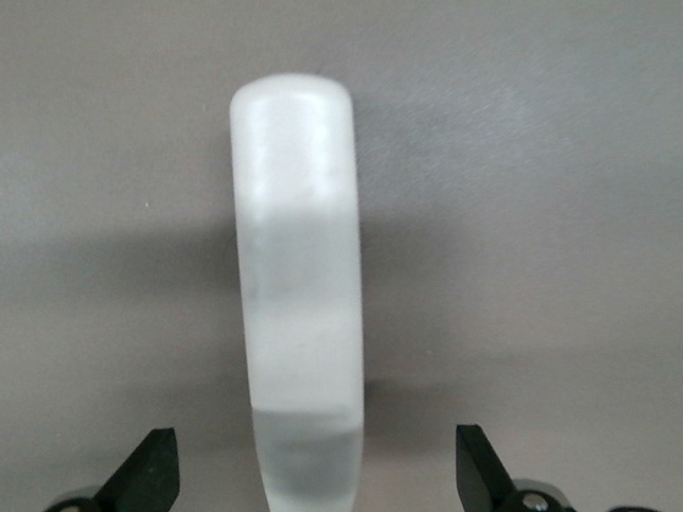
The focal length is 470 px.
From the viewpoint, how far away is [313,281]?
0.484 feet

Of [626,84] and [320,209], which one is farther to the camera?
[626,84]

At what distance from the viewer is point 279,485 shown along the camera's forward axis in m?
0.159

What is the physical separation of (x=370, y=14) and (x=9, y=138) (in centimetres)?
15.3

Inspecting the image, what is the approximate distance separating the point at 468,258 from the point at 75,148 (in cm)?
16.6

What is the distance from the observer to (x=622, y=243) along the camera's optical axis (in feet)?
0.623

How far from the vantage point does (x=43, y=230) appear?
198 millimetres

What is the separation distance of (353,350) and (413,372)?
54 mm

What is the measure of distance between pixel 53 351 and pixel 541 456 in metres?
0.218

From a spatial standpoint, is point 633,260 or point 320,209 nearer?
point 320,209

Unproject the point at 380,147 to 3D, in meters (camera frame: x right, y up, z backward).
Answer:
(0.016, 0.043, -0.188)

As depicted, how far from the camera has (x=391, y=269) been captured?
0.194m

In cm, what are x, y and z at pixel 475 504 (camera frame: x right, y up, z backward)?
(3.6, -6.6, -12.4)

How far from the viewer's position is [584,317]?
0.194 m

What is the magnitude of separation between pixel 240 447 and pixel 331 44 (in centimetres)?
17.3

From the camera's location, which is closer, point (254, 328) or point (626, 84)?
point (254, 328)

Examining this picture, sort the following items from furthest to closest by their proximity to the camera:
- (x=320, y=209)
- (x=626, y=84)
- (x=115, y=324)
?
(x=115, y=324)
(x=626, y=84)
(x=320, y=209)

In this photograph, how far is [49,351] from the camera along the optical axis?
20.5 cm

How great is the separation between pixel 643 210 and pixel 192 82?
0.187m

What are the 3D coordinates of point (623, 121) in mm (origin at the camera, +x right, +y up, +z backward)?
(111, 53, -183)

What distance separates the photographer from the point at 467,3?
0.179 m

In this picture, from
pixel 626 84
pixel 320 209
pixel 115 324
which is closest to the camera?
pixel 320 209

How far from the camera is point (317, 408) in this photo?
0.152 m
